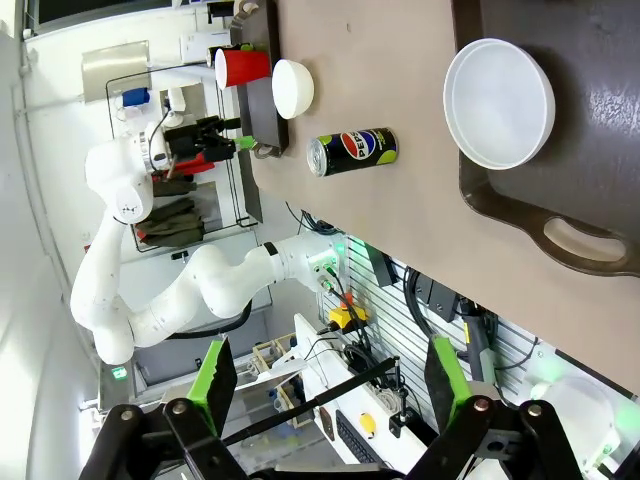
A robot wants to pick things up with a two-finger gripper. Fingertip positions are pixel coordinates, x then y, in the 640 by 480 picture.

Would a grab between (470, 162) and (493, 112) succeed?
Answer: Yes

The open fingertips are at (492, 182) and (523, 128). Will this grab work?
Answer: Yes

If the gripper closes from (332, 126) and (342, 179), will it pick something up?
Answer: Yes

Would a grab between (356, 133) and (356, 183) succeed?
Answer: No

